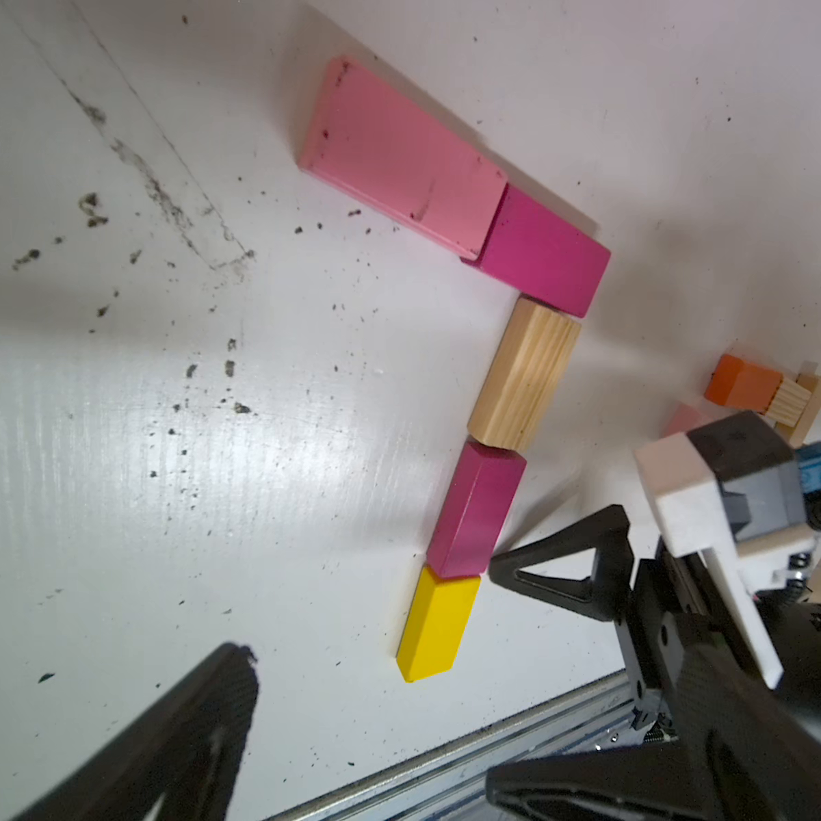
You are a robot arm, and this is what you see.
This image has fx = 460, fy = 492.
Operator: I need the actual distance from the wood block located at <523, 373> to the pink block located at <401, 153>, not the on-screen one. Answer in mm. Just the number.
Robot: 93
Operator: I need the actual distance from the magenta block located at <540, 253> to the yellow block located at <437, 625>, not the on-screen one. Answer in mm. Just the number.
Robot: 172
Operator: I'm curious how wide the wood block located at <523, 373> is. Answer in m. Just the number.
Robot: 0.031
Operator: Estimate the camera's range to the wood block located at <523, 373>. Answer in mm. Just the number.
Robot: 194
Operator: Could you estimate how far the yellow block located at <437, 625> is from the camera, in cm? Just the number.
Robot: 22.9
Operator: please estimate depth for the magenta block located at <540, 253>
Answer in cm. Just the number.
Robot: 17.3
